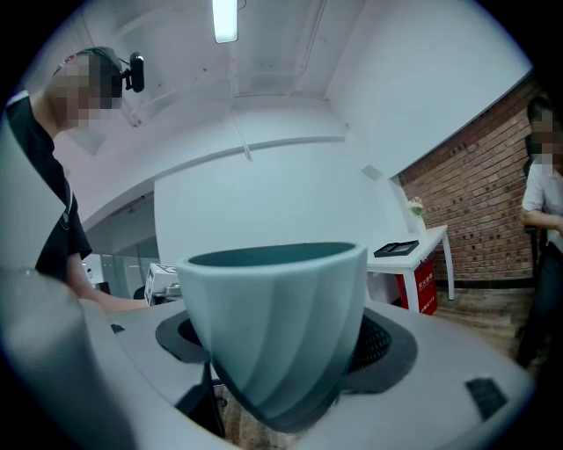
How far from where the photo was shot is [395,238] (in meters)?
1.24

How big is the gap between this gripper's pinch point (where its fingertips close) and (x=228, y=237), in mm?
999

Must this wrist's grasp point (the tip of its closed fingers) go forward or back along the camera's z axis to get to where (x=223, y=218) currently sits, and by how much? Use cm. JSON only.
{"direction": "forward", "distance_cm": 93.0}

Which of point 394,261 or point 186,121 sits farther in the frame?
point 186,121

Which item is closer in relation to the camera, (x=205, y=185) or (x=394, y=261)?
(x=394, y=261)

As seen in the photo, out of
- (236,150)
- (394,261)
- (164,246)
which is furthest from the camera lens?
(236,150)

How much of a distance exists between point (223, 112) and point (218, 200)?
1176 mm

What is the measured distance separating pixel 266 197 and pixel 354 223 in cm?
86.1

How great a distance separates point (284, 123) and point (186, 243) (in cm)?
157.3

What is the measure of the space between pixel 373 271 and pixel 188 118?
252.6 centimetres

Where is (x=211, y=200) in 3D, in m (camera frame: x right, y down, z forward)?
(-0.608, -0.220, 1.050)

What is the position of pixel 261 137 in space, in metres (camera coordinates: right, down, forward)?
(-0.211, -0.908, 1.197)

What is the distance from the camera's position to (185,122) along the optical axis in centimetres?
115.4

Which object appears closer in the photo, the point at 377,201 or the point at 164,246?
the point at 164,246

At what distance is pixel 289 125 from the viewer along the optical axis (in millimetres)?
1283

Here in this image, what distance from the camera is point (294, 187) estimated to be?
1178 millimetres

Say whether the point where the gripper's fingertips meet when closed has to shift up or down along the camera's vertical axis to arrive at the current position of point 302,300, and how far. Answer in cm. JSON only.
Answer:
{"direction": "up", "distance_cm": 2.0}

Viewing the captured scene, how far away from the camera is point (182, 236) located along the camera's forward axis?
37.51 inches

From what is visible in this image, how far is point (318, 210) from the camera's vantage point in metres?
1.17

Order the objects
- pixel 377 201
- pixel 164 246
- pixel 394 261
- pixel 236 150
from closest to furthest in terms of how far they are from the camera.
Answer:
1. pixel 394 261
2. pixel 164 246
3. pixel 236 150
4. pixel 377 201

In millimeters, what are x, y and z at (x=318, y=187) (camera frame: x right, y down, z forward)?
(339, -371, 1216)

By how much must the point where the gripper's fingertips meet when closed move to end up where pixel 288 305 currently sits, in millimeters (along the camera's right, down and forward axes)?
(10, -18, -52)

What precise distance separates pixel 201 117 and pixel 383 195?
7.765 ft

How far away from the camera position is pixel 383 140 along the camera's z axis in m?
1.07

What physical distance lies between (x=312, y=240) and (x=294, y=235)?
0.17 m

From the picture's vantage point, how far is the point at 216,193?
3.505ft

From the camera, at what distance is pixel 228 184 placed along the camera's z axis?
1100 millimetres
